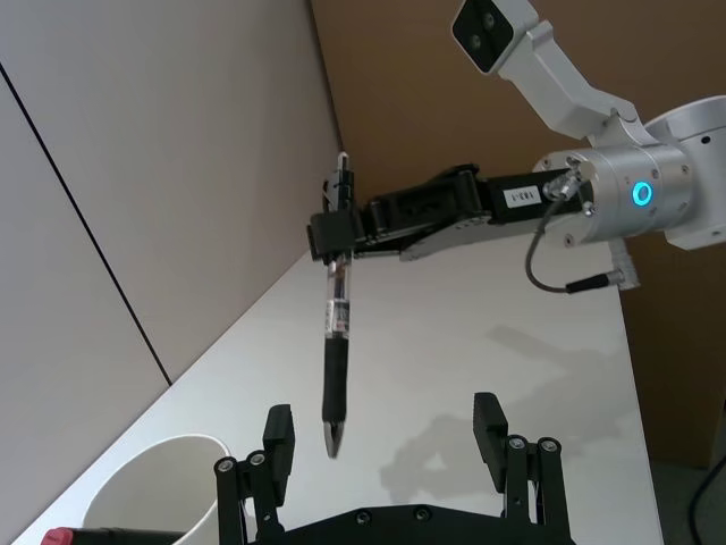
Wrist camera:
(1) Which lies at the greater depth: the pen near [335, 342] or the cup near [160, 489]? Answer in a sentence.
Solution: Between the cup near [160, 489] and the pen near [335, 342], the one that lies farther from the camera is the cup.
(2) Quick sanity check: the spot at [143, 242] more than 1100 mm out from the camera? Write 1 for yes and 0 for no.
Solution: 0
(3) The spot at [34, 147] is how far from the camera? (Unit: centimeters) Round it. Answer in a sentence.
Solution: The distance from the camera to the spot at [34, 147] is 41 cm.
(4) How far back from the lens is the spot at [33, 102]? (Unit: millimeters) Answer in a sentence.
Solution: The spot at [33, 102] appears at a camera distance of 404 mm.
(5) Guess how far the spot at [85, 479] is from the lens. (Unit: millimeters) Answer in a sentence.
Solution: The camera sees the spot at [85, 479] at a depth of 432 mm.
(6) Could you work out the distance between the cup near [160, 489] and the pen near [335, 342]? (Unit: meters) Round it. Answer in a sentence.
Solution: A straight line from the cup near [160, 489] to the pen near [335, 342] would be 0.19 m long.
